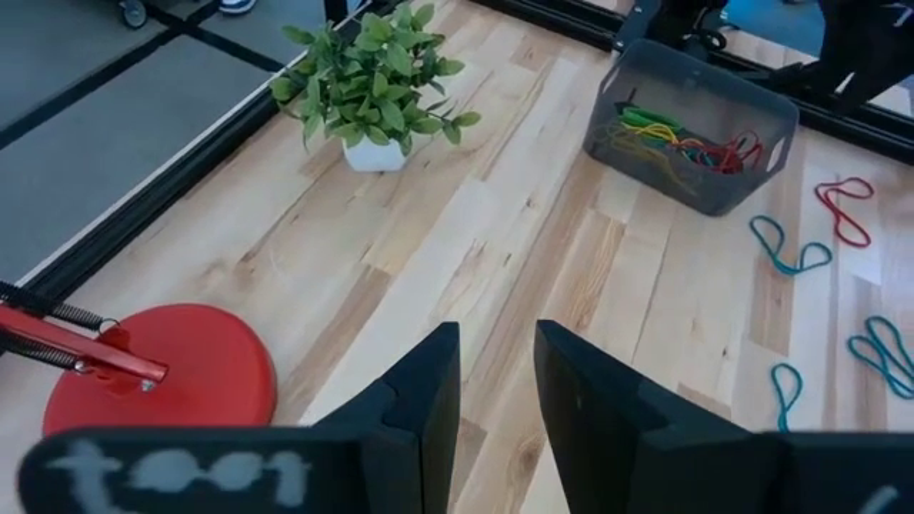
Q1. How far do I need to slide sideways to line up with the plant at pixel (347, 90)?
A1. 10.5 centimeters to the left

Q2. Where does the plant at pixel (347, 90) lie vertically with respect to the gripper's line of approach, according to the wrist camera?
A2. 5.8 centimeters up

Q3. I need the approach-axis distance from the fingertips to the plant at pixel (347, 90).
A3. 31.4 centimeters

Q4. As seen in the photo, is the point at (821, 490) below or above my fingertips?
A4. below

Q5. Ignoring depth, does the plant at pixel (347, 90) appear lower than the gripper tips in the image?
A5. no

